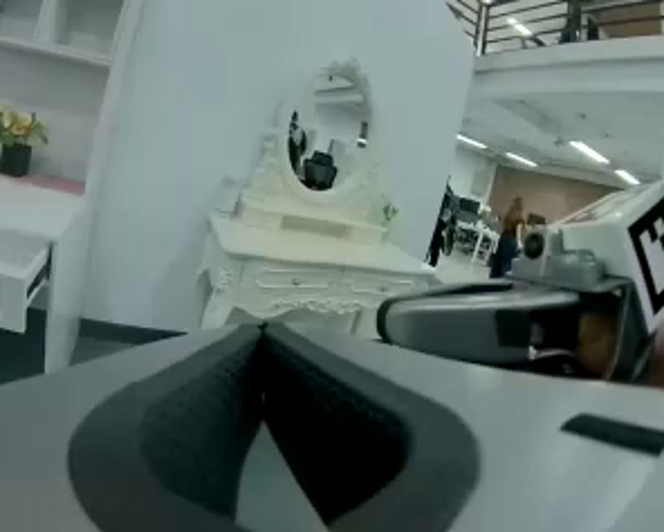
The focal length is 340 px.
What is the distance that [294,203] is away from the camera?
63.10 inches

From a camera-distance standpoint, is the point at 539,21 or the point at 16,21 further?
the point at 539,21

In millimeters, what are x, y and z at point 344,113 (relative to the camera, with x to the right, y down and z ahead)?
(84, -771, 1624)

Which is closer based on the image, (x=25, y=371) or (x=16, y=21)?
(x=16, y=21)

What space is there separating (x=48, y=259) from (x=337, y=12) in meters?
1.627

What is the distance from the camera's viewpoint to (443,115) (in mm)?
1905

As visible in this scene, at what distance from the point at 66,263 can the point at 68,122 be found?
64.9cm

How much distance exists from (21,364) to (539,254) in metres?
1.763

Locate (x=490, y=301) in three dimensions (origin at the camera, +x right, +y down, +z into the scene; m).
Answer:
(0.074, 0.019, 0.162)

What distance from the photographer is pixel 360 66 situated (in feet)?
4.743

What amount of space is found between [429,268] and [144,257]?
133.3 centimetres

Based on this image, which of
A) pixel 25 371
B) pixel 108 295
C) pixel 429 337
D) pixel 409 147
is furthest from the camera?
pixel 409 147

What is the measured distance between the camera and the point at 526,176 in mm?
6712

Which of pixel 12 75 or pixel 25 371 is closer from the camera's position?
pixel 12 75

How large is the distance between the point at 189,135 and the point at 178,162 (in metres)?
0.132

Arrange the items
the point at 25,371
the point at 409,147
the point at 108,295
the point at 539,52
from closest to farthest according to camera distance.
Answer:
the point at 25,371 → the point at 108,295 → the point at 409,147 → the point at 539,52

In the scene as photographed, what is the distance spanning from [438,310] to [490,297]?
0.089ft

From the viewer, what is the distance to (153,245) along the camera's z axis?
1.425 metres

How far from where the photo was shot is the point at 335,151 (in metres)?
1.687

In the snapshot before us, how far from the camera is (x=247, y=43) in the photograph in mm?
1240

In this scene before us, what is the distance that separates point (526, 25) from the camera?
3480 mm

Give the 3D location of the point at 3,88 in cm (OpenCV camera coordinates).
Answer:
(-132.7, -64.3, 83.9)

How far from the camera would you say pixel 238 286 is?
1198 millimetres
